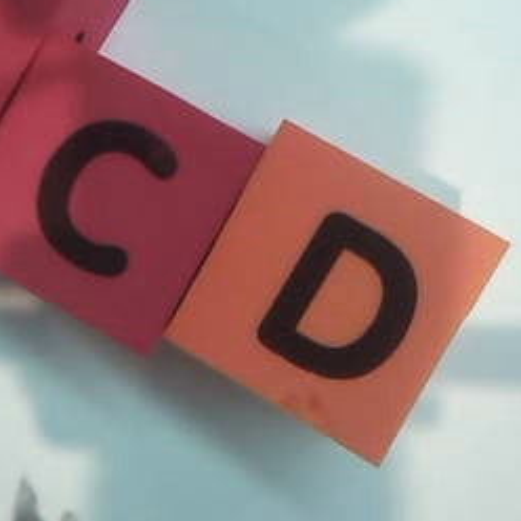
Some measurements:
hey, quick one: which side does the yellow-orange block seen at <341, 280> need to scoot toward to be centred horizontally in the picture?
Left

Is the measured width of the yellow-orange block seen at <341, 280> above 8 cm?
No

